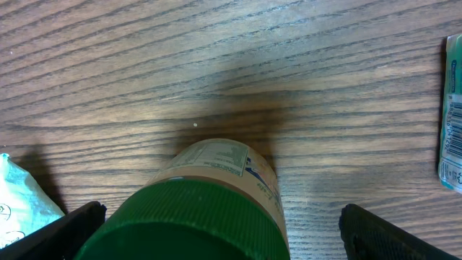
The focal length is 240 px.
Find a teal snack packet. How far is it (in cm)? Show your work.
Location: (450, 167)
Edges: (450, 36), (450, 188)
Apparent span = 188 - 36 = 152 px
Real span ≈ 7.4 cm
Depth = focal length · real span / apparent span = 240 · 7.4 / 152 = 11.7 cm
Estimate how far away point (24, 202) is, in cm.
13.6
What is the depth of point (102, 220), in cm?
8.9
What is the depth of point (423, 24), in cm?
11.3
